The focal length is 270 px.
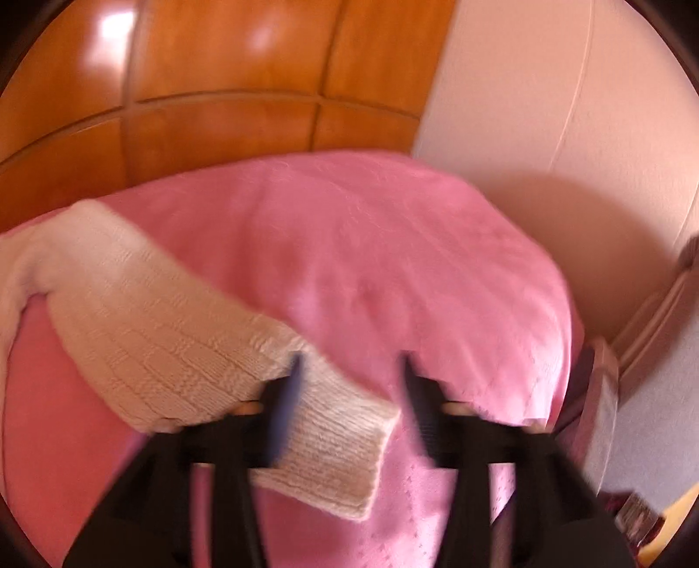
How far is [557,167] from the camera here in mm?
492

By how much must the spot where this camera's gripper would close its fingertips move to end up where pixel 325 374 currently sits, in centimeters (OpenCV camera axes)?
(-1.6, 1.5, 3.2)

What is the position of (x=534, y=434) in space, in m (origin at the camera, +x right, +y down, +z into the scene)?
(0.058, 0.045, 0.060)

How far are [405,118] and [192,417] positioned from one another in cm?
82.0

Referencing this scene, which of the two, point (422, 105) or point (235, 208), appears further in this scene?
point (422, 105)

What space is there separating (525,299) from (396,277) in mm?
180

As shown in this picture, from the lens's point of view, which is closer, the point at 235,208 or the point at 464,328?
the point at 464,328

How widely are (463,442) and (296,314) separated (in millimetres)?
151

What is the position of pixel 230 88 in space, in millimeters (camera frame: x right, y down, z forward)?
(-214, -367, 346)

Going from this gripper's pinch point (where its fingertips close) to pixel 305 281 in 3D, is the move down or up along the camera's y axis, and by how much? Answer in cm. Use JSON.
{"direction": "up", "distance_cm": 4.5}

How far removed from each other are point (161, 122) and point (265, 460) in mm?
514

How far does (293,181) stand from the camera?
0.372 m

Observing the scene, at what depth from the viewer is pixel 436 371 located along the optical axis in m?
0.184

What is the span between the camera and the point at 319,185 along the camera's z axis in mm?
374

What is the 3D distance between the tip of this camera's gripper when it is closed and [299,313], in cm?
7.8

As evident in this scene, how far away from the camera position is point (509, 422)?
16.2 centimetres

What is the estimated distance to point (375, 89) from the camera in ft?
1.729

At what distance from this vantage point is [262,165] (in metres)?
0.410

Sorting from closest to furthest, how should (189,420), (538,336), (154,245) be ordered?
(189,420) → (154,245) → (538,336)

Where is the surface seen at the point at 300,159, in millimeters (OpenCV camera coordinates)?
(-93, -251, 461)

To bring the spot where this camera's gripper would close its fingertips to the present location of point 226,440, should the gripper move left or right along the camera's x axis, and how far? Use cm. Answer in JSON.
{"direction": "left", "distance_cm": 3.7}

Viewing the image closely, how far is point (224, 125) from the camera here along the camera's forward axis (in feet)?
1.288

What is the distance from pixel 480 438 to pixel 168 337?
0.181 metres

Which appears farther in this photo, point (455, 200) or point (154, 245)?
point (455, 200)

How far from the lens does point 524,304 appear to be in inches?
10.91

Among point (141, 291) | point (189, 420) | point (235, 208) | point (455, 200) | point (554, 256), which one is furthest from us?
point (554, 256)

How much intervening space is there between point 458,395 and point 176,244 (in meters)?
0.284
